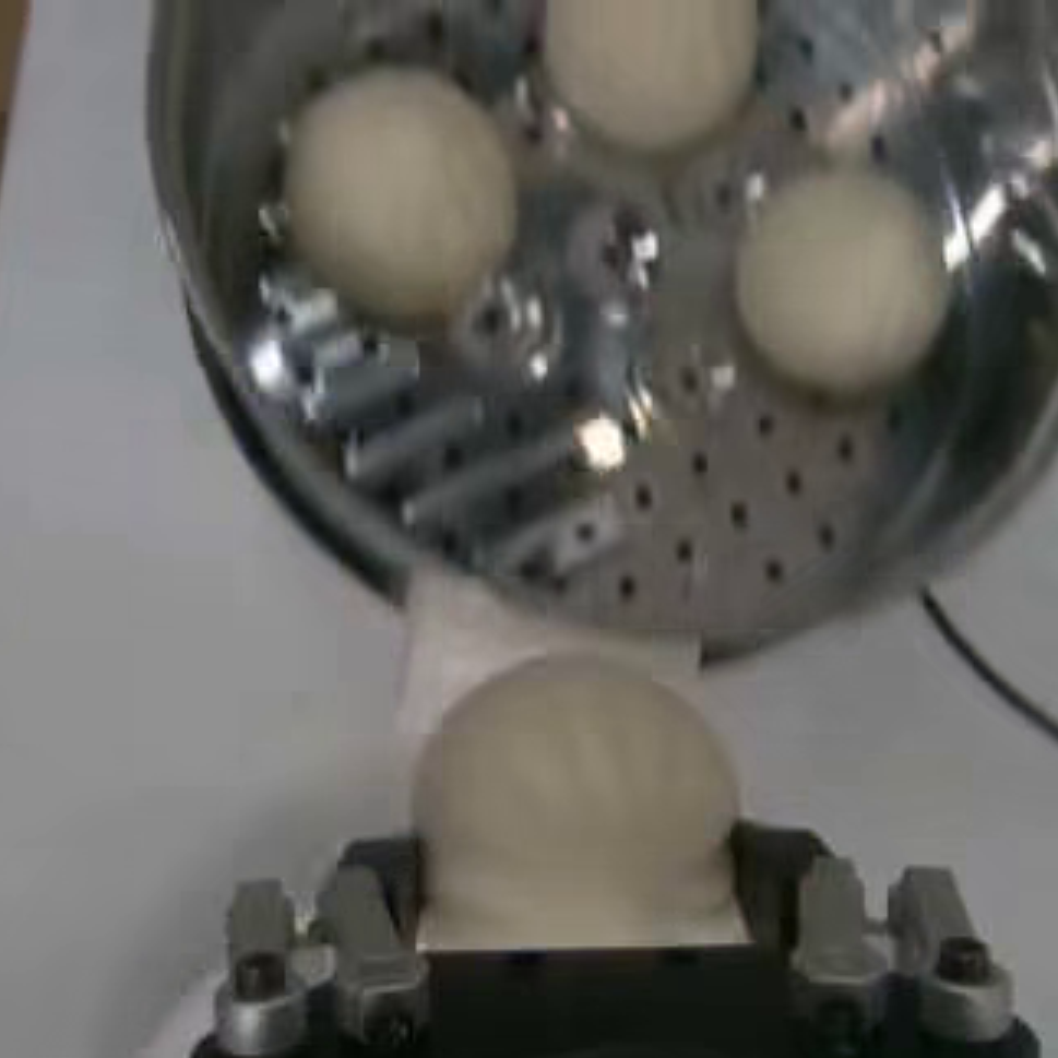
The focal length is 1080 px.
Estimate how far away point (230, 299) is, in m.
0.35
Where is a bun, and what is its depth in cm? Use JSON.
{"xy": [571, 787], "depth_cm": 22.9}
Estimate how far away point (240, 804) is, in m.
0.48
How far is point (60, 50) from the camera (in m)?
0.51
